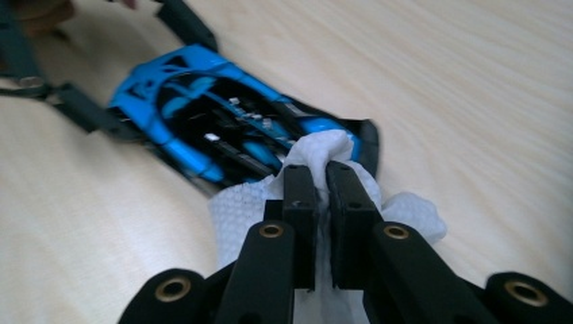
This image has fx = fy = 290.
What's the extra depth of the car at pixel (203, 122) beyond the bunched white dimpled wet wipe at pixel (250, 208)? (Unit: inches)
1.6 inches
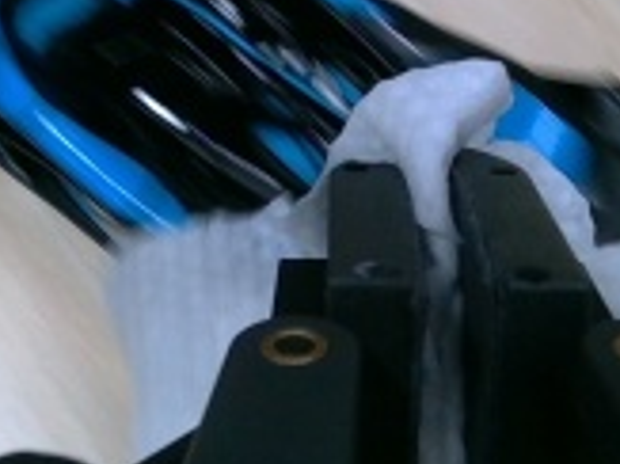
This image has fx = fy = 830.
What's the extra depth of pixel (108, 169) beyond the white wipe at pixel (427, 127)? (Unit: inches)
1.5 inches
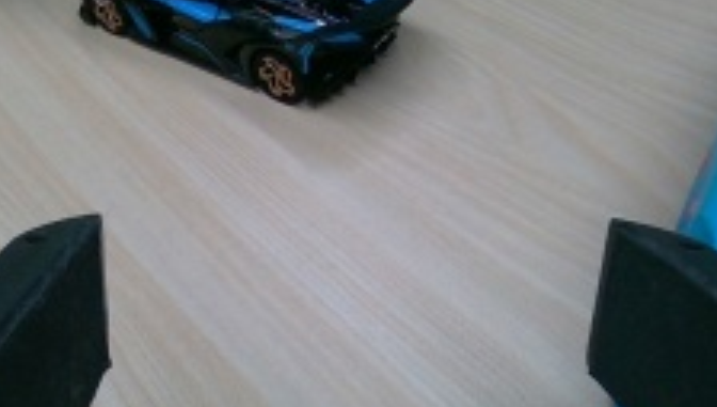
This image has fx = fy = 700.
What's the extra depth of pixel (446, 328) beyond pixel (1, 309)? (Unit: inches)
5.0 inches
